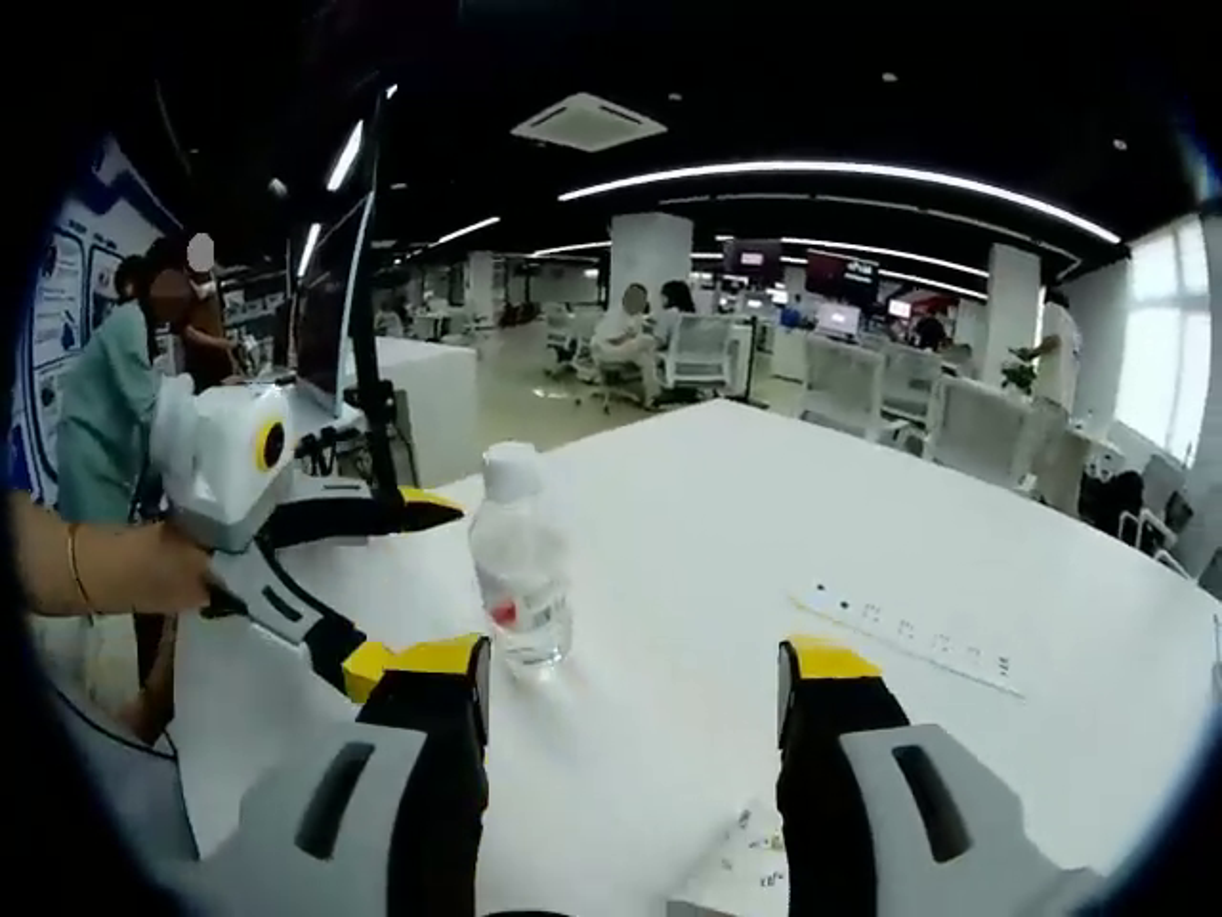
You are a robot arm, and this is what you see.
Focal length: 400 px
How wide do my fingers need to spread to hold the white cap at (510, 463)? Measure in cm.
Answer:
Maybe 3.1cm.
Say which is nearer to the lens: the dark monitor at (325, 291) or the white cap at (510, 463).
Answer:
The white cap is nearer.
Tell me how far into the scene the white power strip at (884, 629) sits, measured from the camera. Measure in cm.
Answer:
Around 30.5cm.
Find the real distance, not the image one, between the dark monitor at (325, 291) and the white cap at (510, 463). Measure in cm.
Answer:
Around 43.1cm, point to point.
